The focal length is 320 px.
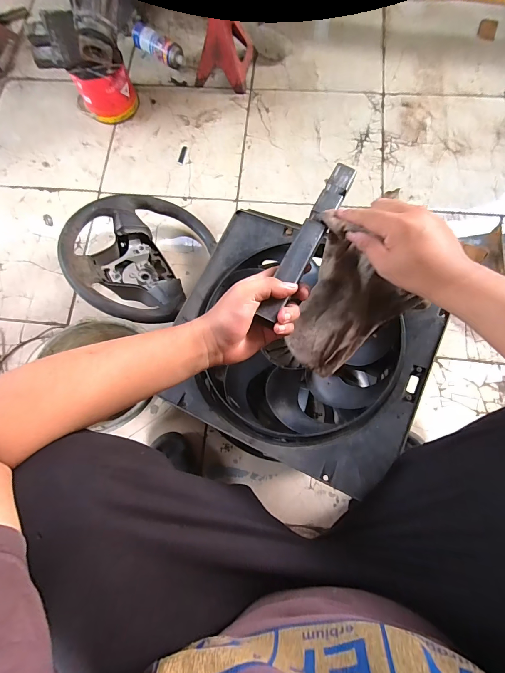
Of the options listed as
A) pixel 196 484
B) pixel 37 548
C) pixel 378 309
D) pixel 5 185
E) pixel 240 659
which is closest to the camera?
pixel 240 659

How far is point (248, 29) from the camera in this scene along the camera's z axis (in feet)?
3.129

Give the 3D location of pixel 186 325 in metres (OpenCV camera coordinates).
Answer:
(-0.073, -0.012, 0.362)

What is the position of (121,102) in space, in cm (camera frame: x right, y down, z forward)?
(-36.4, -65.3, 90.1)

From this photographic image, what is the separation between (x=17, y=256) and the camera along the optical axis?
87.9cm

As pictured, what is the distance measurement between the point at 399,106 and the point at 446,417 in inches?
34.35

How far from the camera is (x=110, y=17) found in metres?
0.718

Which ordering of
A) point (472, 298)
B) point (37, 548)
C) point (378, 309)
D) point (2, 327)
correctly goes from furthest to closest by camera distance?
point (2, 327), point (378, 309), point (472, 298), point (37, 548)

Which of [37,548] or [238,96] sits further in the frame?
[238,96]

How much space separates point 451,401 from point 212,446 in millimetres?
565

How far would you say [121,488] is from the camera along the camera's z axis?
30.2 centimetres

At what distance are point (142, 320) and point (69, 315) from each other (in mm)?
304

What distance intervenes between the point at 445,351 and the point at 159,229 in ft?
2.631

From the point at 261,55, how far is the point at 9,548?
1258 mm

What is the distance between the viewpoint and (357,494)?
510 mm

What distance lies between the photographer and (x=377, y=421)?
551 mm

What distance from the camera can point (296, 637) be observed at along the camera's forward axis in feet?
0.907

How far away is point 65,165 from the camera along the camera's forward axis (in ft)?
3.061

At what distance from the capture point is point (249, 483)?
0.720 metres

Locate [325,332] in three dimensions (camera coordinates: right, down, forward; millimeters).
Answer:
(114, -7, 502)

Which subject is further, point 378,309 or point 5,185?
point 5,185

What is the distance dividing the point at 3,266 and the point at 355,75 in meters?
1.138

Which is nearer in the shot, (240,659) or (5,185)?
(240,659)
